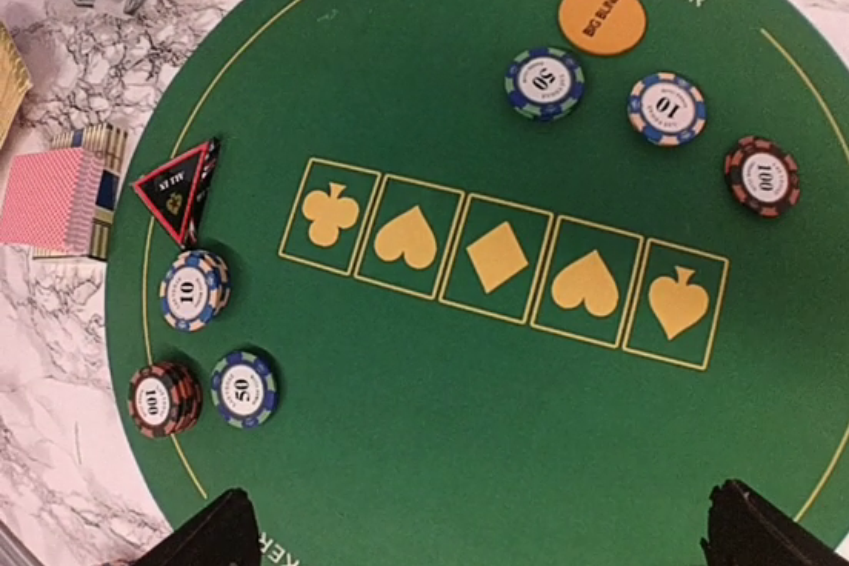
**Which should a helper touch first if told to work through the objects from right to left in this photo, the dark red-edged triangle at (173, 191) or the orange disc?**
The orange disc.

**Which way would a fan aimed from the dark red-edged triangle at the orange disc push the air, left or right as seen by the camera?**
Right.

